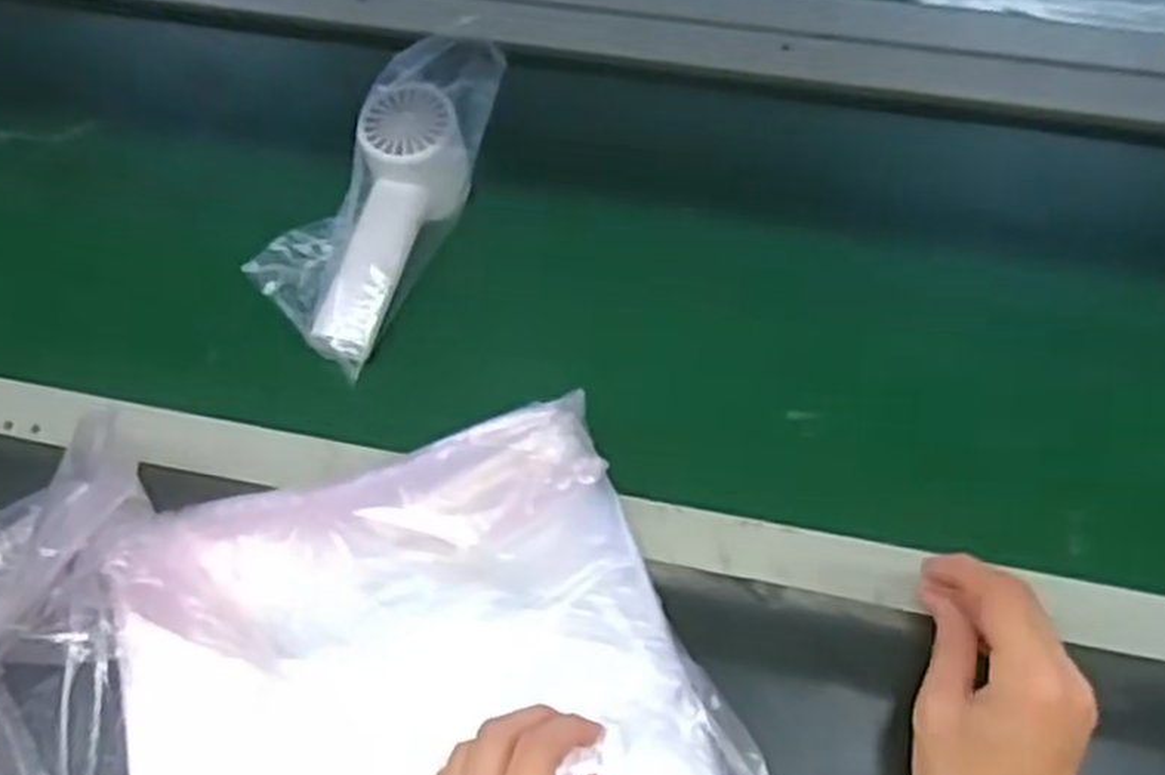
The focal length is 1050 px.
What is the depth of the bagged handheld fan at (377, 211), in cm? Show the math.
Edge pixels: (499, 46), (298, 333)
Actual span: about 20.2 cm
Apparent span = sqrt((499 - 298)^2 + (333 - 46)^2) = 350 px
Depth = focal length * actual span / apparent span = 1050 * 20.2 / 350 = 60.6 cm
